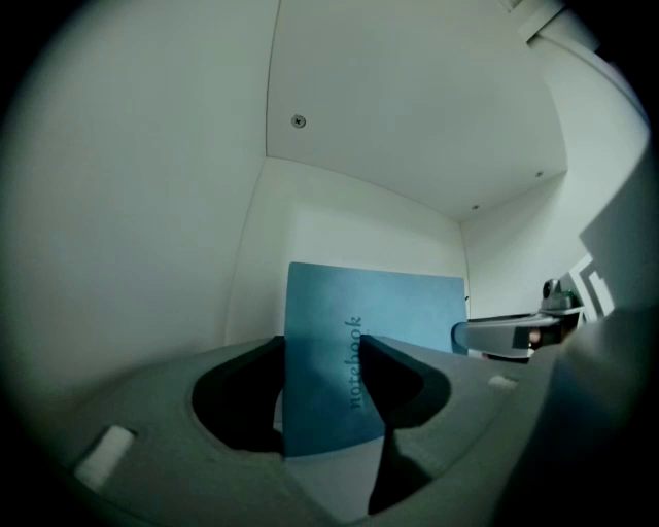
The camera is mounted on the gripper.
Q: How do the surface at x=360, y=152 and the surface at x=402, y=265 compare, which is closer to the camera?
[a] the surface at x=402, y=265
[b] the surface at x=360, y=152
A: b
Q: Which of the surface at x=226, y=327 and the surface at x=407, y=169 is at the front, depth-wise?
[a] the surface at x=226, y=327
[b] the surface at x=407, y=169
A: a
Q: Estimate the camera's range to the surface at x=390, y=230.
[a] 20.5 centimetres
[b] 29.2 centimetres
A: a
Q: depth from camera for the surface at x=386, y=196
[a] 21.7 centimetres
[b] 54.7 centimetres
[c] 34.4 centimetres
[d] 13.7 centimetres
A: a
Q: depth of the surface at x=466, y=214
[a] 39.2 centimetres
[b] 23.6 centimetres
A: b
